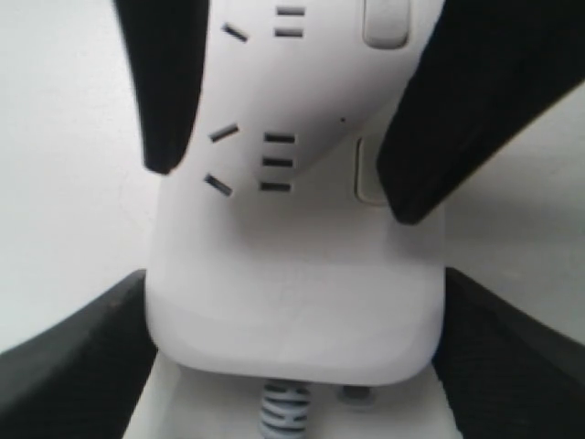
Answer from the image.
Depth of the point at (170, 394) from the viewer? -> about 5.1 in
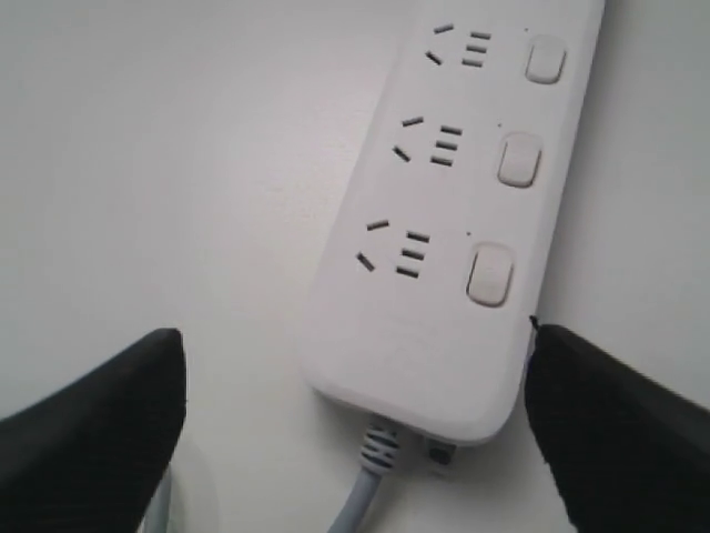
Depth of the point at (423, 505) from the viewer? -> about 7.0 in
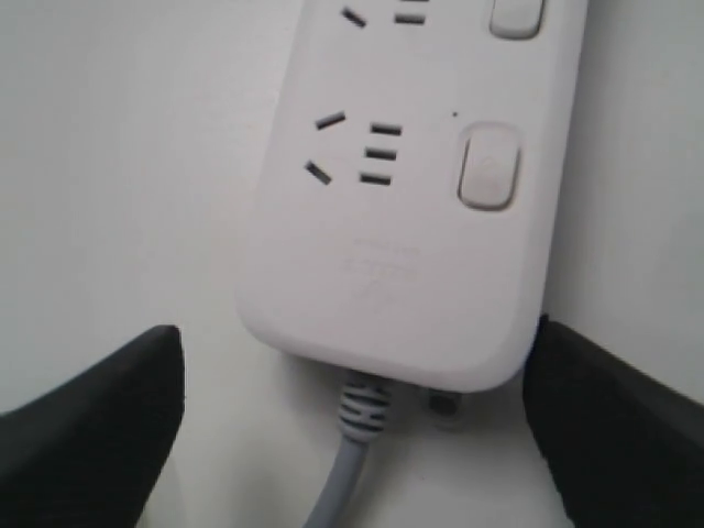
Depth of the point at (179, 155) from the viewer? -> about 6.9 in
